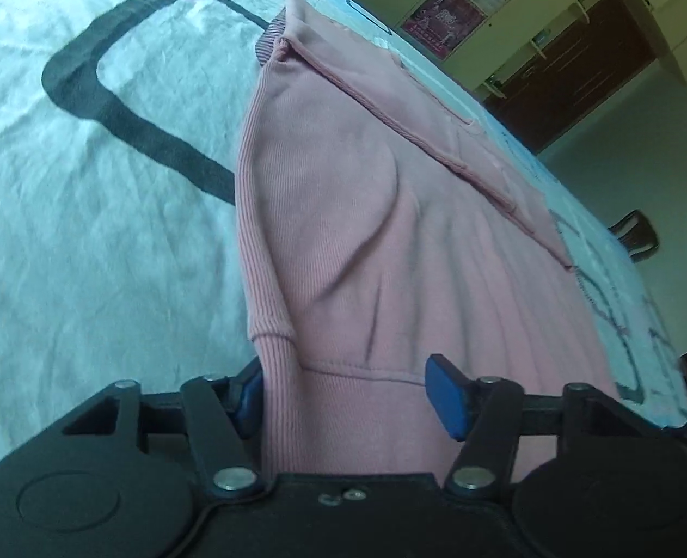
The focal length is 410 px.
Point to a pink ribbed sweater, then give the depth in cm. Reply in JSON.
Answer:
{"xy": [366, 224], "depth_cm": 23.9}

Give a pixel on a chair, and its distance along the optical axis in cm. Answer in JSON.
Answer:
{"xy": [638, 234], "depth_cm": 242.0}

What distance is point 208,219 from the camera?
170 mm

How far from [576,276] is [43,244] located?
2.061 ft

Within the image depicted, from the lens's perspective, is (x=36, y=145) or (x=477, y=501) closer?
(x=477, y=501)

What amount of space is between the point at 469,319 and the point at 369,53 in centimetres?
39.1

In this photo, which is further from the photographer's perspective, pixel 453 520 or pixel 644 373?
pixel 644 373

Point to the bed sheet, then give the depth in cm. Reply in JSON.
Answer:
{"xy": [66, 196], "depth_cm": 12.8}

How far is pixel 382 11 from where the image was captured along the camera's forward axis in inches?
89.78

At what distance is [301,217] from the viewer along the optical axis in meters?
0.21

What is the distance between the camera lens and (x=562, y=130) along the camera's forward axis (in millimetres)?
3404

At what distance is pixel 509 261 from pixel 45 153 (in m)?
0.39

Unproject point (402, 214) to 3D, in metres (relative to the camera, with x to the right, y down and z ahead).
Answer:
(0.040, -0.044, 0.275)

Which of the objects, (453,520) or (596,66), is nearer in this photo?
(453,520)

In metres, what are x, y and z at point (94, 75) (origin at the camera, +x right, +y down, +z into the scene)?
(-0.129, -0.103, 0.161)

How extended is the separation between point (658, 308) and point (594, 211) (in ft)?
3.58

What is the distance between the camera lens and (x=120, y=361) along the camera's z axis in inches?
4.59

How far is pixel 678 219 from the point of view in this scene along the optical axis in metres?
2.18

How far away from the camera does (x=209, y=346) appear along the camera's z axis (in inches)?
5.57

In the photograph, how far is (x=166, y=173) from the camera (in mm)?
166
